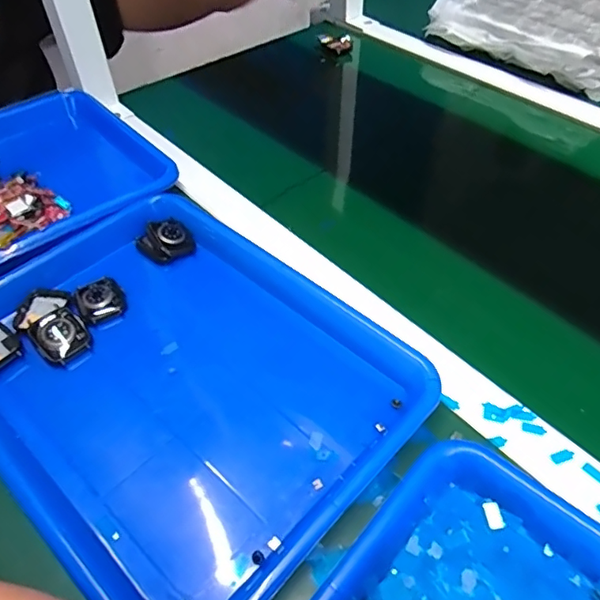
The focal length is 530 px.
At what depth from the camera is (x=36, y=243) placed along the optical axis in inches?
18.48

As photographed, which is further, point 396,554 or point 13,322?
point 13,322

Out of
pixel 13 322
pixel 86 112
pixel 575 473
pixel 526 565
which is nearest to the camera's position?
pixel 526 565

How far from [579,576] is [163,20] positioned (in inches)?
33.95

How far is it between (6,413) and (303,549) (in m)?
0.239

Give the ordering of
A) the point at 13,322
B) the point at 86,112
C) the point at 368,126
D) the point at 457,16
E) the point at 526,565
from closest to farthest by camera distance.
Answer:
the point at 526,565
the point at 13,322
the point at 86,112
the point at 457,16
the point at 368,126

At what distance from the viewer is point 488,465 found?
324 mm

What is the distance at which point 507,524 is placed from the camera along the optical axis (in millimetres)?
322

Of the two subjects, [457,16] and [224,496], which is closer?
[224,496]

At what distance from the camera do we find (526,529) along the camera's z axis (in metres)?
0.317

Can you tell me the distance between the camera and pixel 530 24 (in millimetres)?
693

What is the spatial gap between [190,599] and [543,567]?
0.204m

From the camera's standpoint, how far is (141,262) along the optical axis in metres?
0.488

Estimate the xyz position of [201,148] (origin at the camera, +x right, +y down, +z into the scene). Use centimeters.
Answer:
(-16.9, -26.2, 91.6)

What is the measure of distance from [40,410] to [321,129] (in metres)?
0.761

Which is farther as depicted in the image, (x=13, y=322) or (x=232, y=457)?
(x=13, y=322)

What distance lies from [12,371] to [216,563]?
22.2cm

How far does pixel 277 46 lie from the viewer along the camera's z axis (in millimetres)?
821

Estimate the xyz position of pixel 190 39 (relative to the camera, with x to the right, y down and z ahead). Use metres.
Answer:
(-0.265, -0.628, 1.280)

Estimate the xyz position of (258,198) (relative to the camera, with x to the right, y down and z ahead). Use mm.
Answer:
(-82, -204, 1062)

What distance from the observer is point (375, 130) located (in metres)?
1.833

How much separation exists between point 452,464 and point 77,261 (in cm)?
35.1

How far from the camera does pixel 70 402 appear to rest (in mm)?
392
